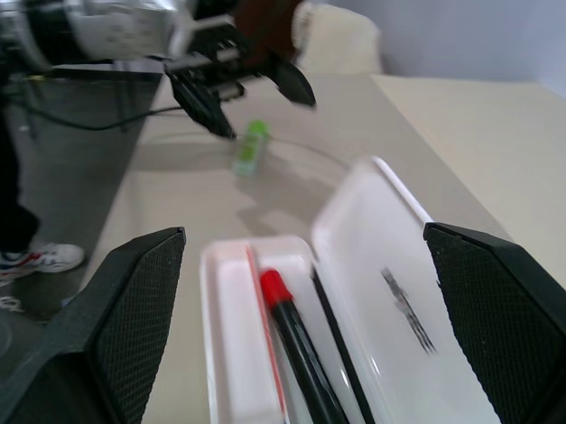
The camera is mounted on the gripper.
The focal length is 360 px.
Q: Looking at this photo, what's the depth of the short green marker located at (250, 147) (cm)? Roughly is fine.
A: Roughly 42 cm
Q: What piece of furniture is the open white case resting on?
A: Table
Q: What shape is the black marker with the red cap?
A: A long, thin cylinder
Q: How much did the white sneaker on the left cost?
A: The photo can't show what the sneaker cost.
